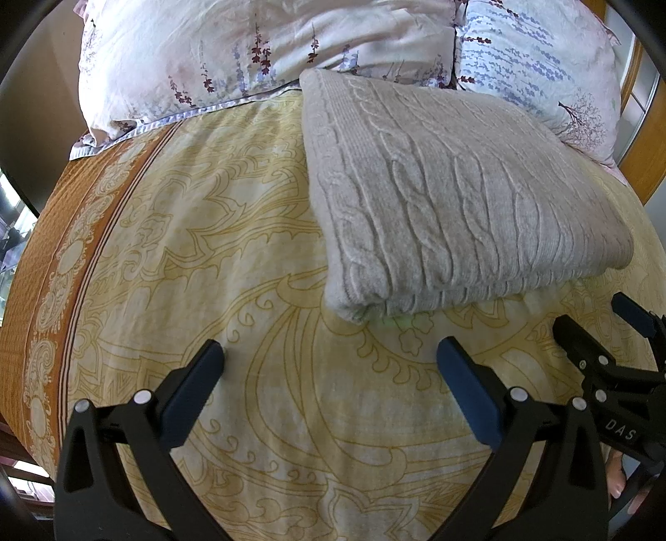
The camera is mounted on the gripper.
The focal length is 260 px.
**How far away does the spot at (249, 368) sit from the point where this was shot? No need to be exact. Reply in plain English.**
Close to 11 centimetres.

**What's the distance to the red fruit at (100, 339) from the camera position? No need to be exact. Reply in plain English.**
I can't answer that: there isn't a red fruit in the photo.

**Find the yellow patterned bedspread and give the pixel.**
(208, 250)

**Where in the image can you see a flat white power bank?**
I don't see a flat white power bank.

